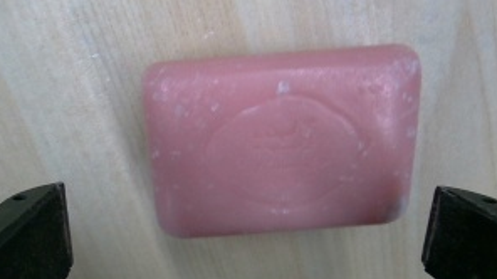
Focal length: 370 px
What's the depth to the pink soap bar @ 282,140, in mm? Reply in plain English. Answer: The pink soap bar @ 282,140 appears at a camera distance of 100 millimetres.
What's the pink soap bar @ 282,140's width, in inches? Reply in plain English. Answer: The pink soap bar @ 282,140 is approximately 1.9 inches in width.
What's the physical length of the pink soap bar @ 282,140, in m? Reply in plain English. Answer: A ruler laid along the pink soap bar @ 282,140 would read about 0.073 metres.
